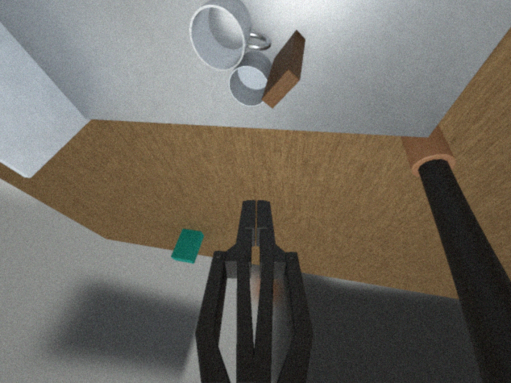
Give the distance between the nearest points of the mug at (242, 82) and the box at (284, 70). 0.008 meters
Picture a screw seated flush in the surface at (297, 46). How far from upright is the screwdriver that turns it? 90 deg
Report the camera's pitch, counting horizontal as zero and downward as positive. 33 deg
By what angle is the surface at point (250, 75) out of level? 0 deg
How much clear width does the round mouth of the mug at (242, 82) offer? 0.076 meters
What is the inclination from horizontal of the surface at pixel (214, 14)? 0 deg
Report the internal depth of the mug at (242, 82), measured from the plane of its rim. 0.061 meters
